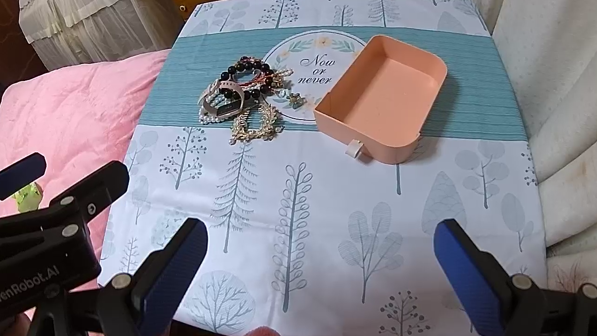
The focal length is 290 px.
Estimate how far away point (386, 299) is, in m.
0.28
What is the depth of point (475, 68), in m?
0.43
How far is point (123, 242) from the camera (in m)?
0.34
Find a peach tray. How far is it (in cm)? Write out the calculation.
Location: (378, 105)
Edge pixels: (337, 80), (425, 119)
Apparent span = √((425 - 337)² + (119 - 80)²) = 96 px
Real span ≈ 13.7 cm
Distance from the camera = focal length × real span / apparent span = 290 × 13.7 / 96 = 41.4 cm
